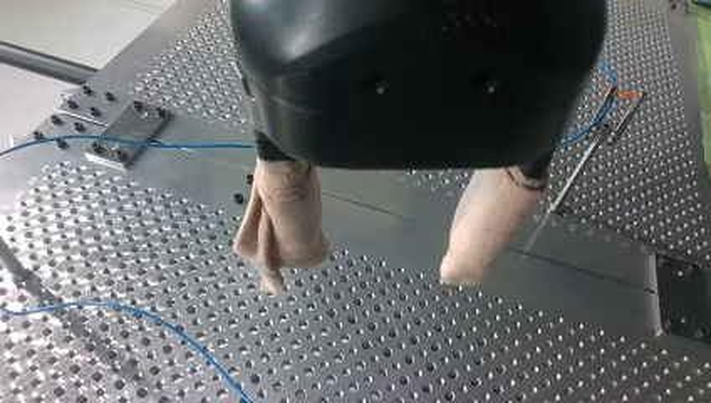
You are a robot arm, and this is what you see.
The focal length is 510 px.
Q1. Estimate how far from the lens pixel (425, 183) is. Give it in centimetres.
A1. Approximately 59.2 cm.

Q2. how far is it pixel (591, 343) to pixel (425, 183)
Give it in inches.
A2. Approximately 9.4 in.

